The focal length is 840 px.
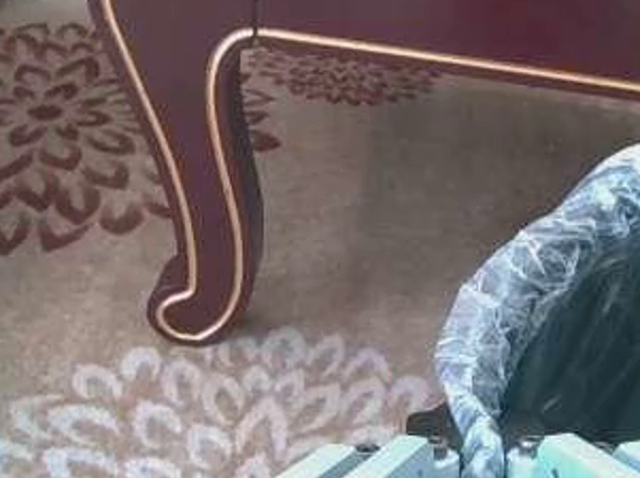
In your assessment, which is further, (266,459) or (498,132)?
(498,132)

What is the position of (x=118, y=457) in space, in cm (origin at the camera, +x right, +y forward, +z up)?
(-15.8, 69.0, -17.4)

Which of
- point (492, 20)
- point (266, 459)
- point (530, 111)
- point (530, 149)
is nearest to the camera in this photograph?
point (492, 20)

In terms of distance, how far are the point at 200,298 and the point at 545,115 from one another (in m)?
0.698

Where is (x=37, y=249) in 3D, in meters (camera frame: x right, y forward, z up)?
(-0.285, 0.897, -0.011)

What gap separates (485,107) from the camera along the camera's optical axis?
124.7 cm

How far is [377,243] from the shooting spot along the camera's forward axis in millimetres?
946

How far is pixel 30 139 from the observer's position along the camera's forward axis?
1.068 metres

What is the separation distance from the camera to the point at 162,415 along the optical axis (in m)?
0.727

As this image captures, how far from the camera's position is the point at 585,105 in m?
1.281

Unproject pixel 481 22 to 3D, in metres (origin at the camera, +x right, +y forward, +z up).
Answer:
(0.115, 0.583, 0.154)

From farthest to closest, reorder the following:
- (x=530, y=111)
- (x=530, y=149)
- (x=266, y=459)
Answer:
(x=530, y=111)
(x=530, y=149)
(x=266, y=459)

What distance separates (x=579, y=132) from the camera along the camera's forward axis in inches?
47.60

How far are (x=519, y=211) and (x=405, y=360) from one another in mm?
315

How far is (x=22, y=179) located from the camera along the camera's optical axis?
0.994 meters

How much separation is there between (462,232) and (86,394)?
1.498ft

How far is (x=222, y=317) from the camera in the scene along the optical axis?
0.777 m

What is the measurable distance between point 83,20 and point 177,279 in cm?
73.6

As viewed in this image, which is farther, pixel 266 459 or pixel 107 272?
pixel 107 272

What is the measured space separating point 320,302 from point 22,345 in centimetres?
27.5

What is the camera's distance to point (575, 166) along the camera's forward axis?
1.124 meters

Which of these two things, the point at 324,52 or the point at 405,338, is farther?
the point at 405,338

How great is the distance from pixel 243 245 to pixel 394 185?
0.363 m
